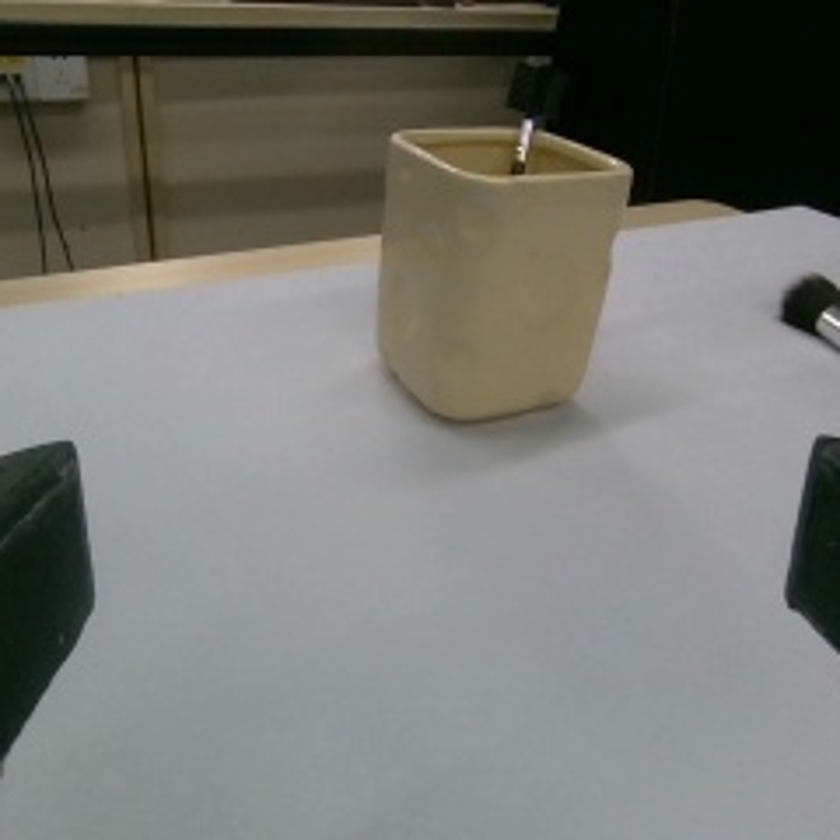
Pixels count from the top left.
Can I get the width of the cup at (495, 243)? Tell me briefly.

Roughly 9.5 centimeters.

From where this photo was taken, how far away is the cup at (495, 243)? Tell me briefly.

Around 28.4 centimeters.

